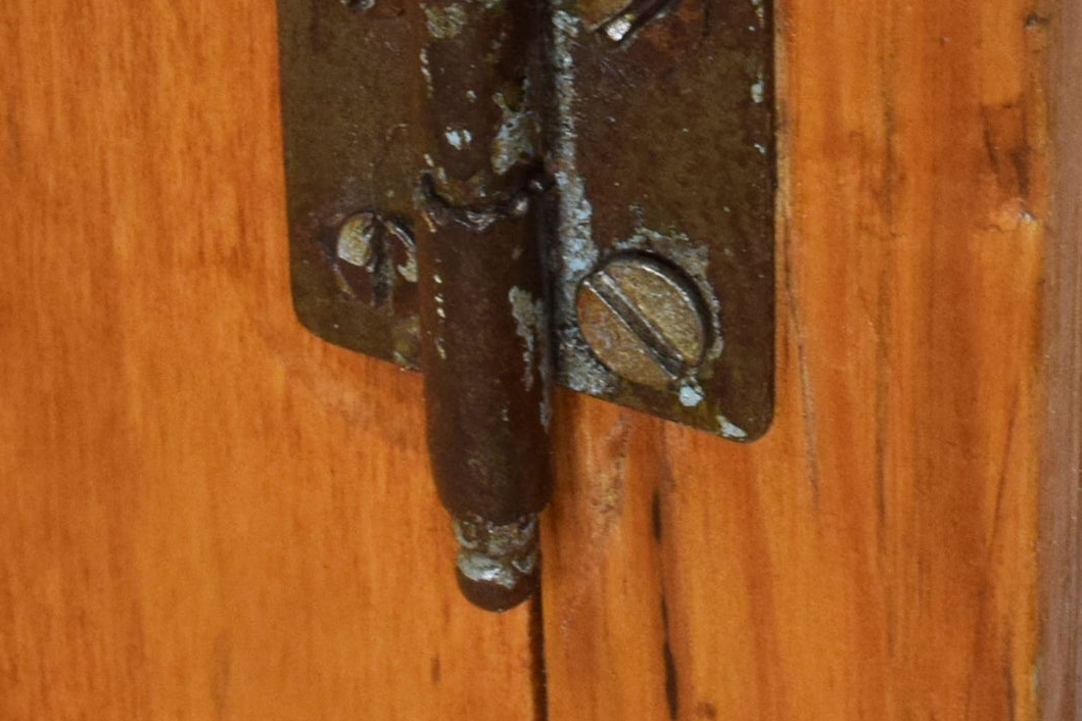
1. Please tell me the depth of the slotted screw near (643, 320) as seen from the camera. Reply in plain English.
Maybe 28.9 centimetres.
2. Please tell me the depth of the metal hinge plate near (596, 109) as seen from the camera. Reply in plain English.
The depth is 28.5 centimetres.
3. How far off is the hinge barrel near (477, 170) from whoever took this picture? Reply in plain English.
About 28.3 centimetres.
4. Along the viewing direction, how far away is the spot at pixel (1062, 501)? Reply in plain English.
Roughly 27.8 centimetres.
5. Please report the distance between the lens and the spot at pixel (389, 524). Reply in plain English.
It's about 31.8 centimetres away.
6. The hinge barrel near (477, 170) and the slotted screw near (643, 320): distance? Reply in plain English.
My estimate is 1.9 centimetres.
